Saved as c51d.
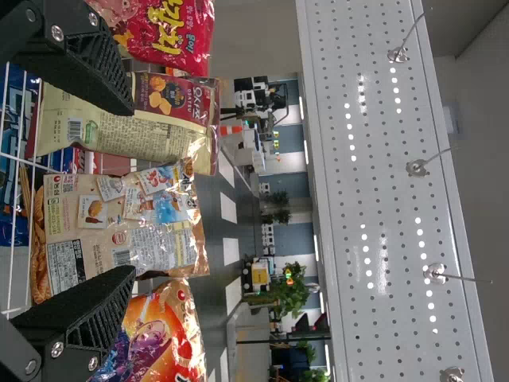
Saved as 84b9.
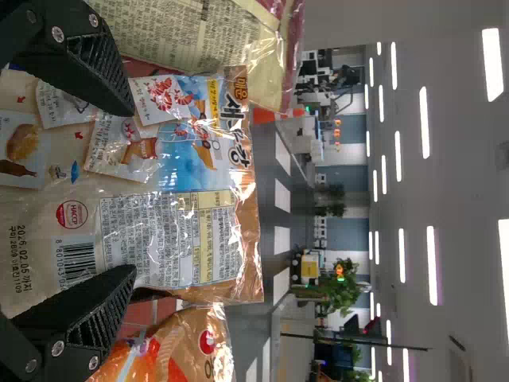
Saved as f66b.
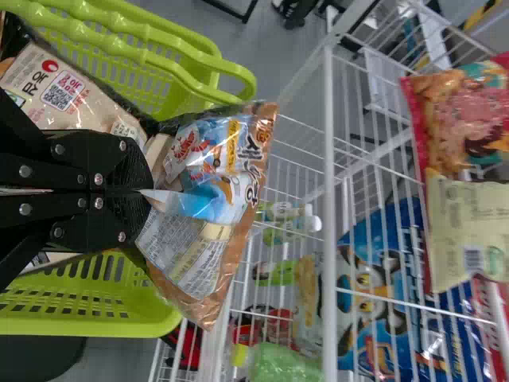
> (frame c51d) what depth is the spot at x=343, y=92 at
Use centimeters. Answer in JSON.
{"answer_cm": 45.5}
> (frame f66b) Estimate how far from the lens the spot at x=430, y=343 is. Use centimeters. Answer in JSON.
{"answer_cm": 37.6}
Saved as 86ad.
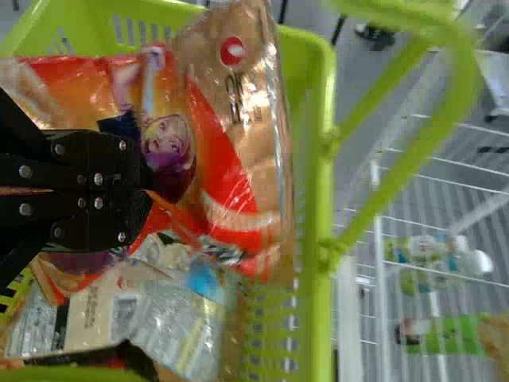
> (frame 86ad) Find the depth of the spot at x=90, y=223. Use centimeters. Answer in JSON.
{"answer_cm": 12.3}
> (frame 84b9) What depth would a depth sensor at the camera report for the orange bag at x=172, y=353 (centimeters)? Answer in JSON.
{"answer_cm": 19.3}
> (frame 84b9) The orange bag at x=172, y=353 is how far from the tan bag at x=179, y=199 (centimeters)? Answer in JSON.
{"answer_cm": 9.7}
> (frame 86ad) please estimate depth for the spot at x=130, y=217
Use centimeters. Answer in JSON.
{"answer_cm": 14.5}
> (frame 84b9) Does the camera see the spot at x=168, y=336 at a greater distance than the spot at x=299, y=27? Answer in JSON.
{"answer": false}
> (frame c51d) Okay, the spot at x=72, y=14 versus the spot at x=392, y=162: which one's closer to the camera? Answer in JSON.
{"answer": "spot at x=72, y=14"}
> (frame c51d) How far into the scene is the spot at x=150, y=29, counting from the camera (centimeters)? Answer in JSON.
{"answer_cm": 45.6}
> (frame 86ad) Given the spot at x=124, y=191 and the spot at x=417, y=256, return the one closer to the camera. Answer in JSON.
{"answer": "spot at x=124, y=191"}
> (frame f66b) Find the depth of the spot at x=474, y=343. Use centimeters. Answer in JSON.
{"answer_cm": 36.7}
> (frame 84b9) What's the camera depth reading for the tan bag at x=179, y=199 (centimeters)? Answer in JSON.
{"answer_cm": 18.3}
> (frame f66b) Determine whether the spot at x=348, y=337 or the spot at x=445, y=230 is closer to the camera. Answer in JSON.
{"answer": "spot at x=445, y=230"}
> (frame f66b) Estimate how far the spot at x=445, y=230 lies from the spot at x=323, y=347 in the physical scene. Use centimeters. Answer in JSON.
{"answer_cm": 20.1}
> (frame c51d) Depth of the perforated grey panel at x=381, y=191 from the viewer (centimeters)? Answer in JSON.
{"answer_cm": 43.0}
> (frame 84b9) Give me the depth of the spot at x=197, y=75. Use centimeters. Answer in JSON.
{"answer_cm": 20.6}
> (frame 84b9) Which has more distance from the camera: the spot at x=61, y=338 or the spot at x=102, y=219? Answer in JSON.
{"answer": "spot at x=102, y=219"}
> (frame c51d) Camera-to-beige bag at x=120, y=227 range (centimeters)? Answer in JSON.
{"answer_cm": 37.9}
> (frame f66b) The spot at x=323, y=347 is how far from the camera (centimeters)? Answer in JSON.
{"answer_cm": 26.3}
